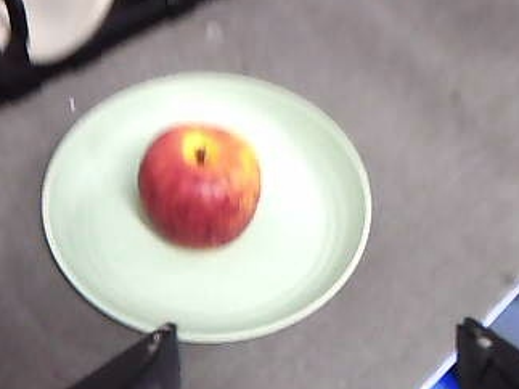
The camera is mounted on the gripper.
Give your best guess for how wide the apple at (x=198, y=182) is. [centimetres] Somewhere near 7 cm.
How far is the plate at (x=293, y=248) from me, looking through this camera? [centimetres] 46 cm from the camera.
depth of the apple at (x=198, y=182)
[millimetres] I'd estimate 407 mm.
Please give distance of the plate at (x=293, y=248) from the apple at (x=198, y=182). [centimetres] Around 8 cm, point to point.
